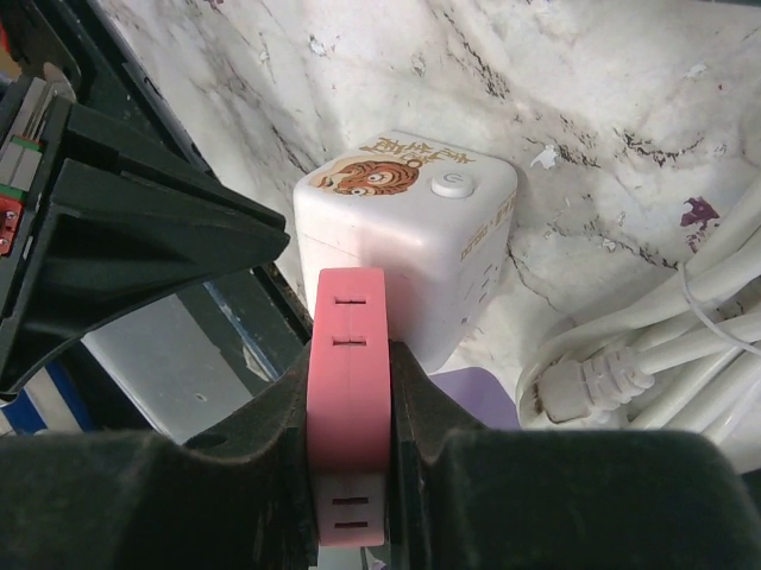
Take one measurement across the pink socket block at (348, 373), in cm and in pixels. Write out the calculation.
Real size ~ 6.5 cm
Endpoints: (348, 268), (348, 546)
Size in pixels = 546 - 268 = 278 px
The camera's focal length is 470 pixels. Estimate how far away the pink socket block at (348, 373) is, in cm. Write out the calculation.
Distance = focal length * real size / size in pixels = 470 * 6.5 / 278 = 11.0 cm
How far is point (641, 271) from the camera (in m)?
0.150
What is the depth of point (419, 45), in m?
0.151
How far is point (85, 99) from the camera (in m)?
0.293
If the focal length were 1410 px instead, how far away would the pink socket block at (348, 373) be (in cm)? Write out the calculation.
Distance = focal length * real size / size in pixels = 1410 * 6.5 / 278 = 33.0 cm
